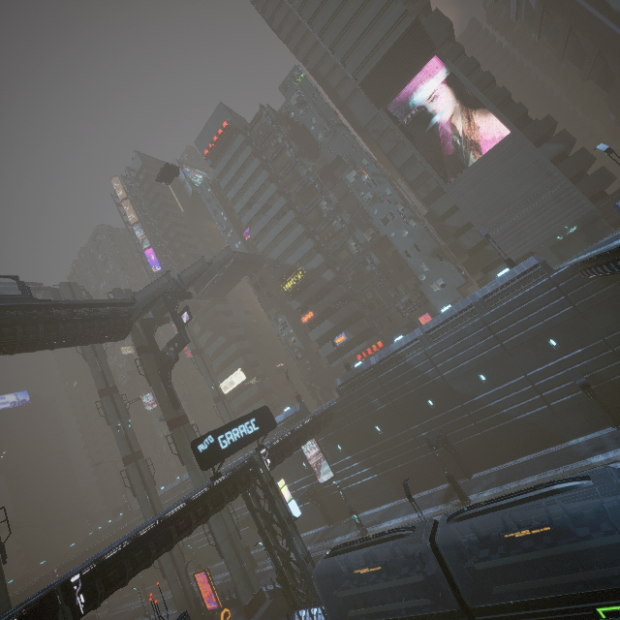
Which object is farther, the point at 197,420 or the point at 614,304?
the point at 197,420

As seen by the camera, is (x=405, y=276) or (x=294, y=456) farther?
(x=405, y=276)

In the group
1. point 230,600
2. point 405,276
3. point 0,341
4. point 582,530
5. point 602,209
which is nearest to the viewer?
point 582,530

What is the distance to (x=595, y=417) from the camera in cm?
2456

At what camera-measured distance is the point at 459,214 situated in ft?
135

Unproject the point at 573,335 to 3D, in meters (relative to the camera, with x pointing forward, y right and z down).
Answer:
(25.00, 21.29, 2.07)

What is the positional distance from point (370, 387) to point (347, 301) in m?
15.4

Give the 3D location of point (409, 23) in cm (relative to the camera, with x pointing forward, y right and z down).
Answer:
(3775, 1209, -3486)

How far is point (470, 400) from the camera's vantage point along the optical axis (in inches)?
1142

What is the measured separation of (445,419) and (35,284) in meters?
56.4

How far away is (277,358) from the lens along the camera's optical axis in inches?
2657

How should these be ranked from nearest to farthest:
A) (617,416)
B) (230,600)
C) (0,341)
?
(0,341) → (617,416) → (230,600)

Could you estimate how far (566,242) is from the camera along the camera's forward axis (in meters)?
33.6

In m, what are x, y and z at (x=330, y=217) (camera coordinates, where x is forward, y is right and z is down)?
(47.34, 3.18, -14.13)

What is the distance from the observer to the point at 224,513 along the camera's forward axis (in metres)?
30.8

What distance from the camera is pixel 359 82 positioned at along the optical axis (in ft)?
135

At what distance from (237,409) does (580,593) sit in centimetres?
5612

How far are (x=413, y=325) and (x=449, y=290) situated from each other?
6.61m

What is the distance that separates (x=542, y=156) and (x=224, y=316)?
5515 centimetres

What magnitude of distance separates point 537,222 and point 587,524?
31948 millimetres

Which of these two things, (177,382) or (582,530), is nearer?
(582,530)

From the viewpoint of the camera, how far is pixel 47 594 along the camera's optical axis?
14047 mm

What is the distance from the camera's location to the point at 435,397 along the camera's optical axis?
3073cm
